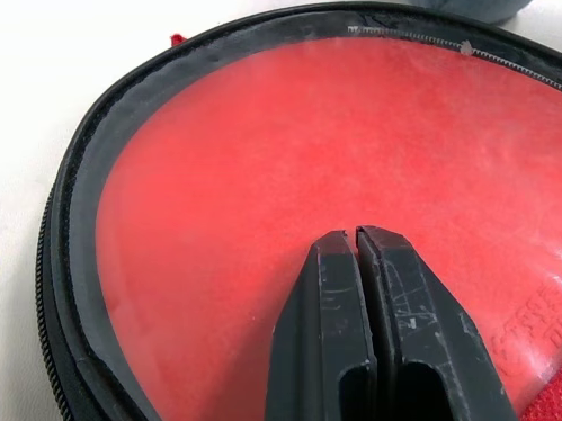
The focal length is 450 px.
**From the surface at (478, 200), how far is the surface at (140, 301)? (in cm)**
9.1 cm.

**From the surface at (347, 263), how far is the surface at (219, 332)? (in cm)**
3.6 cm.

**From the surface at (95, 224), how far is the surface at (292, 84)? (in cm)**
7.7 cm.

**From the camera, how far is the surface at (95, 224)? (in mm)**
113 mm.

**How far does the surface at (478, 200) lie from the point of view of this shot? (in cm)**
12.0 cm.

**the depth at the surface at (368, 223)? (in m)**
0.116 m.

